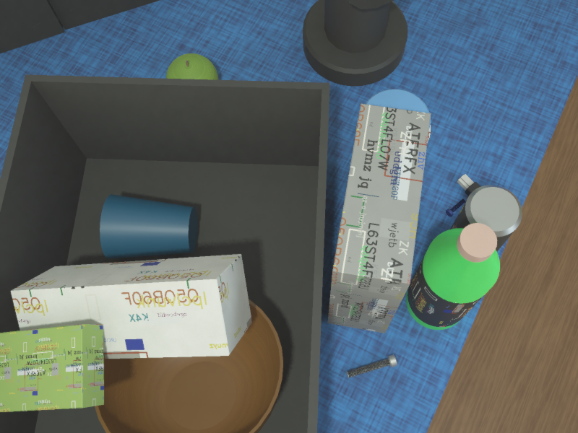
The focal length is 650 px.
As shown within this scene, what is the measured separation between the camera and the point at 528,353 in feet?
5.130

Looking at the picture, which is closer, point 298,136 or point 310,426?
point 310,426

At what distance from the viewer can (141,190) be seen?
77.0 cm

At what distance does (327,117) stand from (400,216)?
0.128 meters

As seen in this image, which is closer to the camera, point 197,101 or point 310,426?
point 310,426

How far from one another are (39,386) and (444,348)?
40.5 centimetres

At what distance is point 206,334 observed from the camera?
53.8cm

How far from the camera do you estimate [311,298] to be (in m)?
0.714

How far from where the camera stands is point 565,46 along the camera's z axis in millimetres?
827

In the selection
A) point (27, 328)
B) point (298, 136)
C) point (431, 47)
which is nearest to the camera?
point (27, 328)

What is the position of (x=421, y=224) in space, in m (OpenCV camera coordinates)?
(0.153, 0.009, 0.745)

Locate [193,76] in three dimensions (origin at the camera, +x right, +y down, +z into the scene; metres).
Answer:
(-0.112, -0.166, 0.764)

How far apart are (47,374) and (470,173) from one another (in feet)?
1.672

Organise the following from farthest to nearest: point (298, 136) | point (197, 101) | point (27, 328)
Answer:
point (298, 136)
point (197, 101)
point (27, 328)

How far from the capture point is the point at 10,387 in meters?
0.549

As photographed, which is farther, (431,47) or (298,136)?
(431,47)

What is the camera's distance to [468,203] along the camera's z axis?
61.0 centimetres

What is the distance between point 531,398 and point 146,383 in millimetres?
1154

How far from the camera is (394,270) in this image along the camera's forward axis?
521 millimetres

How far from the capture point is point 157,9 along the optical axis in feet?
2.863

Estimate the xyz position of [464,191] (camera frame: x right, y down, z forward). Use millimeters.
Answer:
(207, -29, 758)

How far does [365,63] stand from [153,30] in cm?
28.9

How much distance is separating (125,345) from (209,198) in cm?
24.8
